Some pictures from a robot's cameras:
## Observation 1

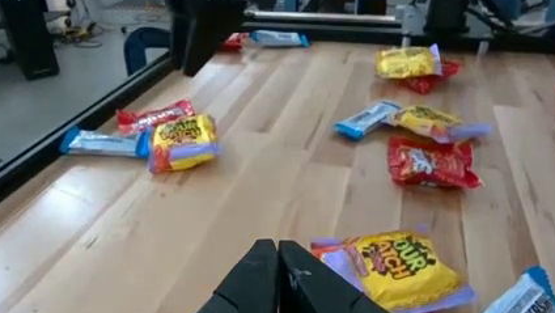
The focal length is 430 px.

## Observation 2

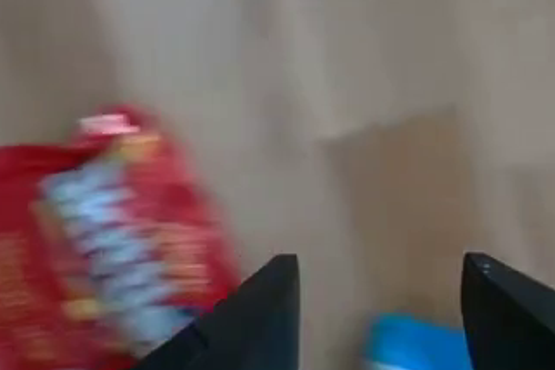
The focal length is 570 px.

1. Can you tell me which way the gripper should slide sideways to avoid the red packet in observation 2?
right
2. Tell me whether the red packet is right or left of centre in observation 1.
right
